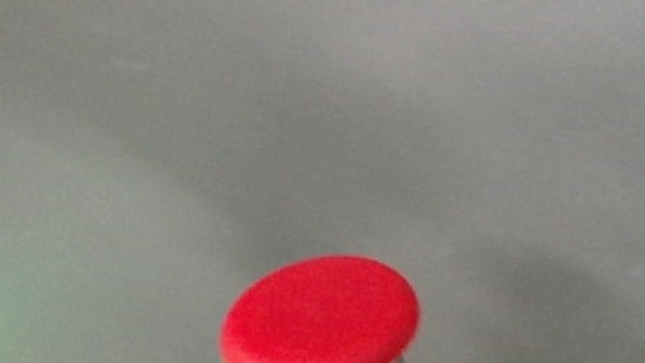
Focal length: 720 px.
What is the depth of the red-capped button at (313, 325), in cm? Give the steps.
Physical span: about 3.5 cm
Edge pixels: (223, 325), (417, 325)
Span in pixels = 417 - 223 = 194 px
Depth = focal length * physical span / span in pixels = 720 * 3.5 / 194 = 13.0 cm
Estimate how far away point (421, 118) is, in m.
0.223
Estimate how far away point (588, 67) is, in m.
0.201
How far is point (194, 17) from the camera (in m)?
0.233
